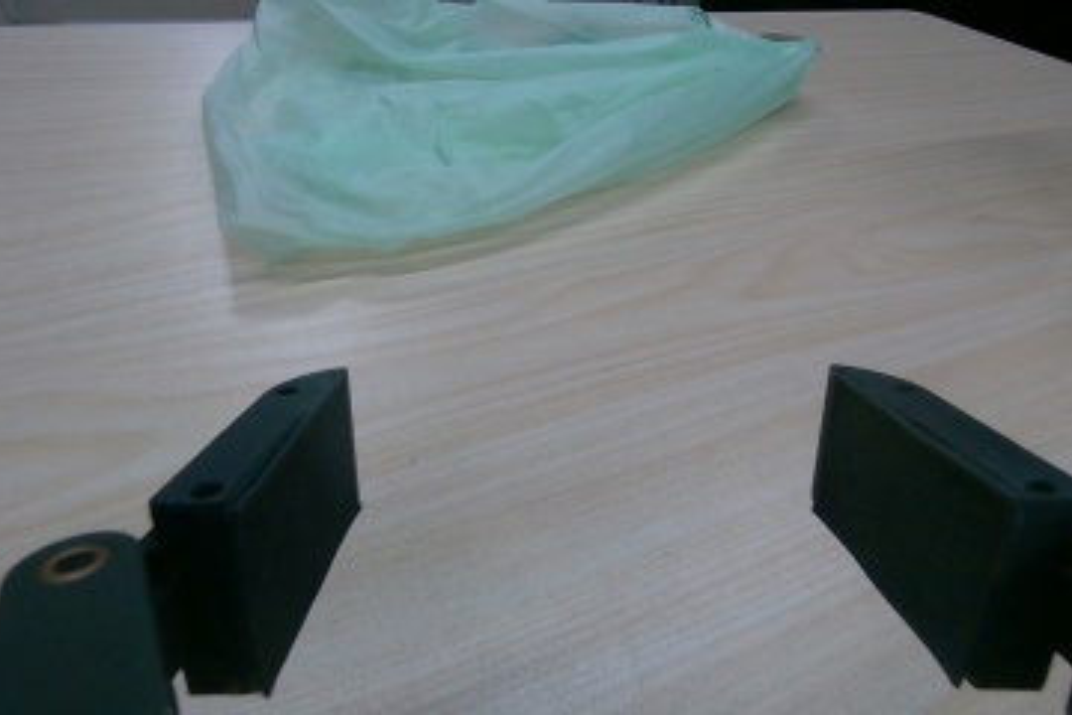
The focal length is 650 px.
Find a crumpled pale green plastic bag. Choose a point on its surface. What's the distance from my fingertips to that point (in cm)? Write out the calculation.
Where the fingertips would meet: pixel (589, 400), depth ≈ 11.4 cm
Crumpled pale green plastic bag: pixel (486, 102), depth ≈ 30.1 cm
Ahead = object depth - fingertip depth = 30.1 - 11.4 = 18.7 cm
Right of the fingertips ≈ -3.2 cm
Down from the fingertips ≈ -12.6 cm
Distance = √(ahead² + right² + down²) = √(18.7² + (-3.2)² + (-12.6)²) = 22.8 cm
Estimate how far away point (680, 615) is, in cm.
15.0
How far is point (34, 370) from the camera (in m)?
0.183
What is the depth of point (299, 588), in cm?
8.1
